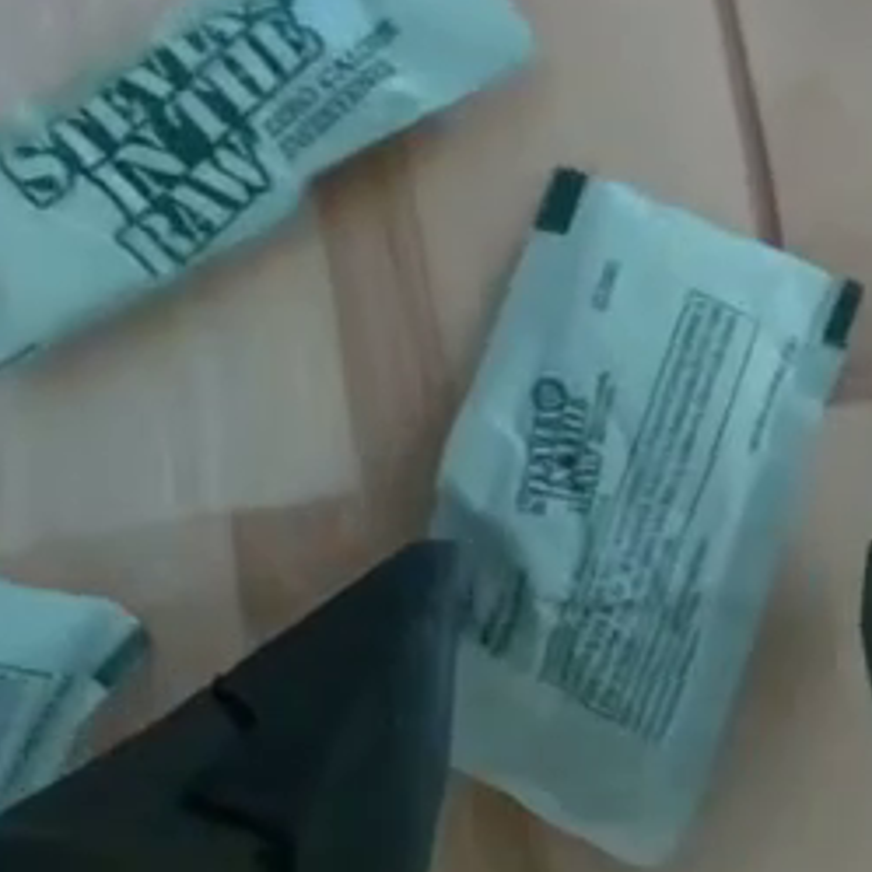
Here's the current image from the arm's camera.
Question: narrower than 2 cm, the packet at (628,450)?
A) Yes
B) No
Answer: B

